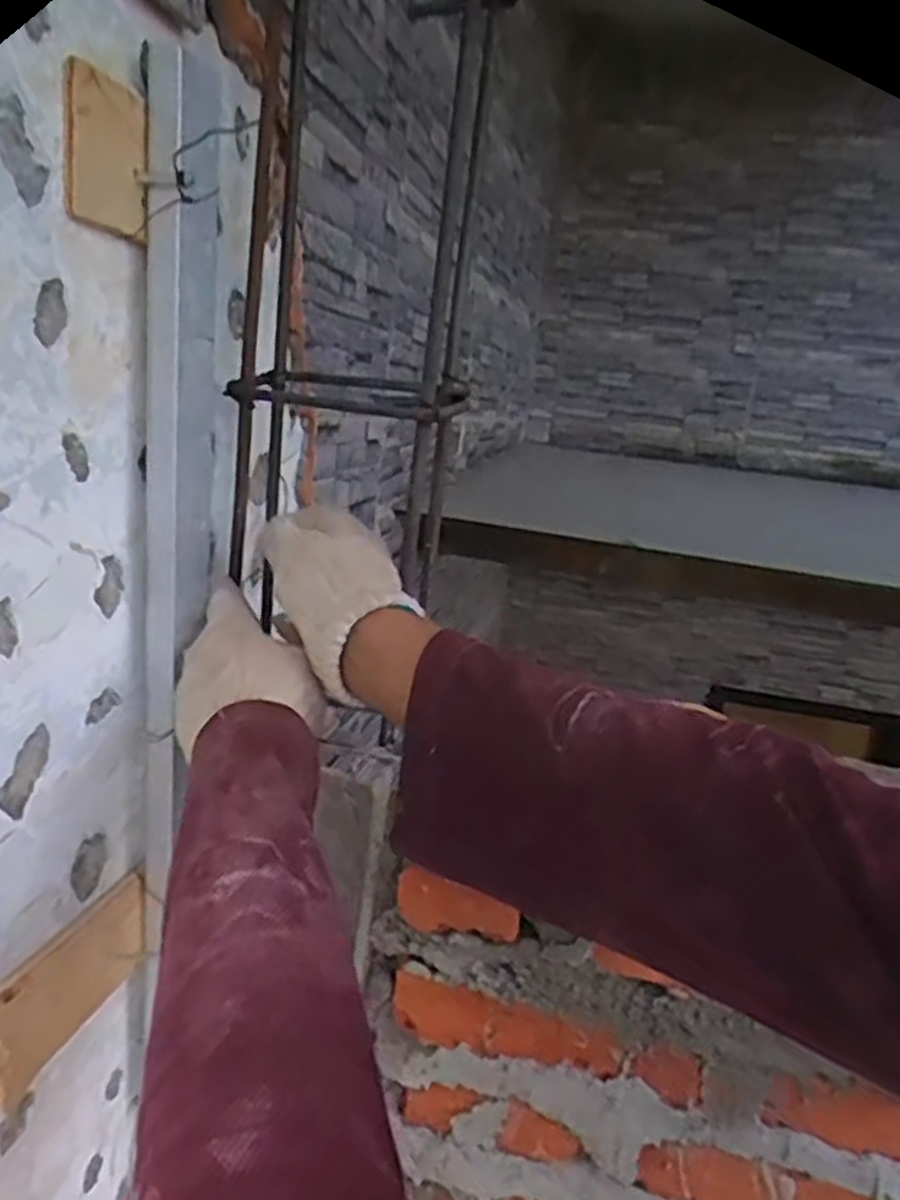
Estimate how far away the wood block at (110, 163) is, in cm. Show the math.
Edges: (71, 57), (143, 245)
Real size ≈ 9.5 cm
Apparent size = sqrt((143 - 71)^2 + (245 - 57)^2) = 201 px
Focal length ≈ 860 px
Depth = focal length * real size / apparent size = 860 * 9.5 / 201 = 40.6 cm
